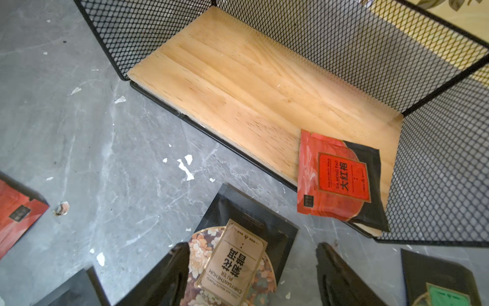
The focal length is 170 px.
<question>Tell me the horizontal and vertical moves to align the end effector with the beige tea bag near (x=233, y=265).
A: left 1 cm / up 4 cm B: left 1 cm / down 4 cm</question>
<answer>B</answer>
<question>I want to know how far the beige tea bag near (x=233, y=265) is from the camera.
A: 6 cm B: 13 cm</question>
<answer>B</answer>
